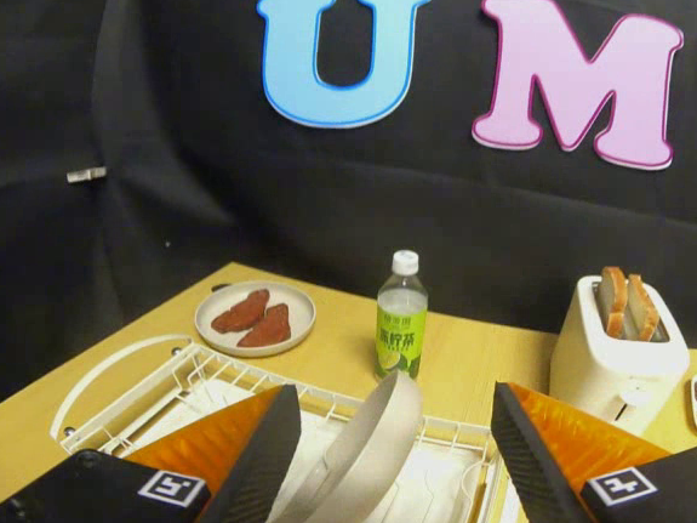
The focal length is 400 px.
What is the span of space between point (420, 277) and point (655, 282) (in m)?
0.451

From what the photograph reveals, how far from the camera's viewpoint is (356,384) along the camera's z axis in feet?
1.683

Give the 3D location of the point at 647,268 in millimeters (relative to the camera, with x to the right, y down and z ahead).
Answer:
(529, 26, 564)

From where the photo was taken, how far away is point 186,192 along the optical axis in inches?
33.59

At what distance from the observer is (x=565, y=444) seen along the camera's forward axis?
0.090 meters

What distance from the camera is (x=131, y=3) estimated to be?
0.663 meters

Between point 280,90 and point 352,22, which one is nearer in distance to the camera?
point 352,22

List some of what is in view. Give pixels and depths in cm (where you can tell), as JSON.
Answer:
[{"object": "pale plate", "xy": [360, 460]}, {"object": "white wire dish rack", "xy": [394, 521]}, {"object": "green-labelled bottle", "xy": [401, 317], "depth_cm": 44.2}]

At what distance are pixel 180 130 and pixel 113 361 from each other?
562mm

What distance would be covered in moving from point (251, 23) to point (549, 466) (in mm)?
816

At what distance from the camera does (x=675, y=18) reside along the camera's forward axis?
1.161ft

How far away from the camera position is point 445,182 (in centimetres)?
62.7

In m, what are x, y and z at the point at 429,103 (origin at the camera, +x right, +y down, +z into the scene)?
(0.124, -0.288, 0.576)

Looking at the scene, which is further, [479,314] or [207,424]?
[479,314]

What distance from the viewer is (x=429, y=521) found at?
299mm

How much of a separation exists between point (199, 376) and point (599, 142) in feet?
2.332

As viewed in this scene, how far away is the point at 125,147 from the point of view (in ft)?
2.701

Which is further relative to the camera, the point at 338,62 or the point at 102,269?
the point at 102,269
